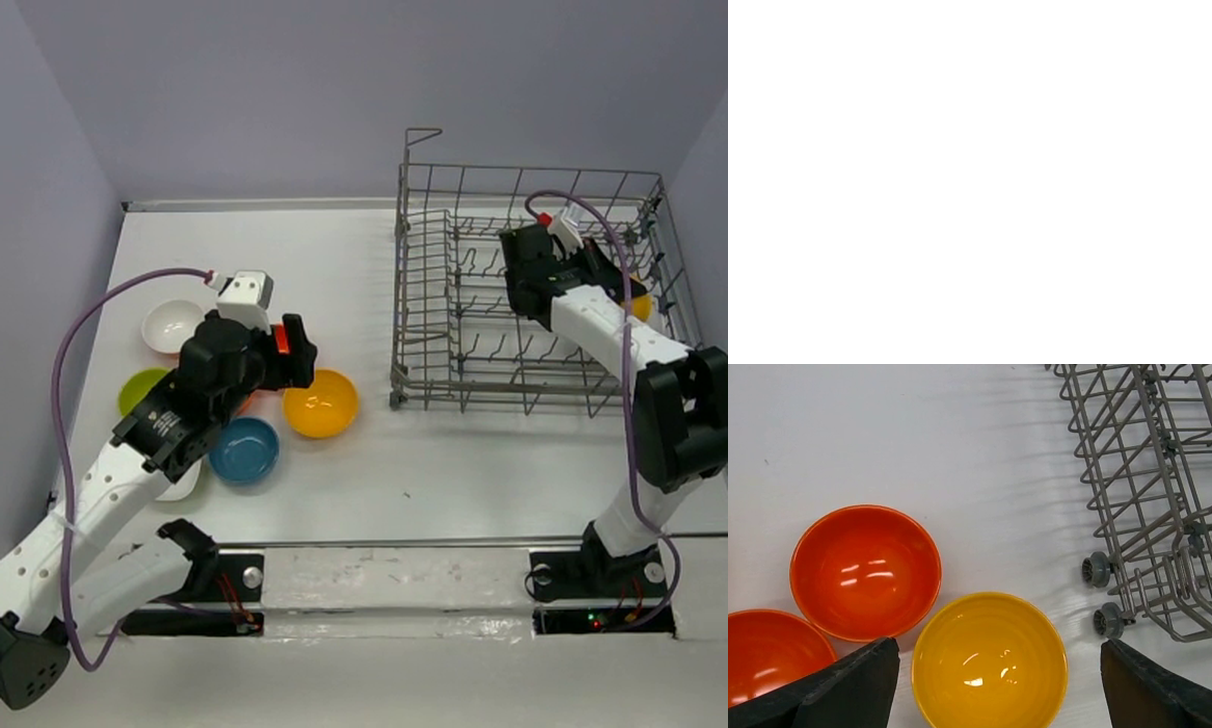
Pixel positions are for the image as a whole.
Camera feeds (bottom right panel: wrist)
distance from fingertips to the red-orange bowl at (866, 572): 22 cm
